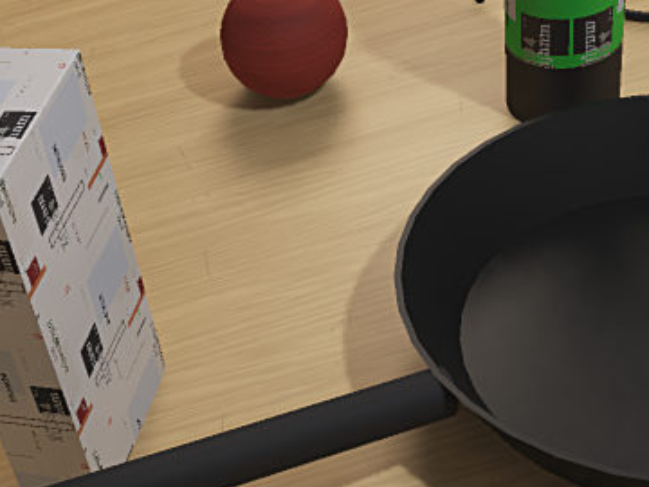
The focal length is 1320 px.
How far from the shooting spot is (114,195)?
54.4 centimetres

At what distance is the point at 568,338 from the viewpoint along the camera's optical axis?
602 millimetres

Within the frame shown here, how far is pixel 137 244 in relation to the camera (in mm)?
690

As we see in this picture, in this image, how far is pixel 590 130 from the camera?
66.2 centimetres

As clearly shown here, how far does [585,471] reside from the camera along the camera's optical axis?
507 millimetres

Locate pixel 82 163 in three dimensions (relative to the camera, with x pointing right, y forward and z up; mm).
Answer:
(-95, 510, 32)

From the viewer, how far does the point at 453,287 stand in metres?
0.621

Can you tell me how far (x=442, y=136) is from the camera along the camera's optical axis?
73.0 centimetres

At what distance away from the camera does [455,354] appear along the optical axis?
1.943 feet

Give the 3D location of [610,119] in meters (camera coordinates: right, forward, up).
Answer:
(0.138, 0.662, 0.059)
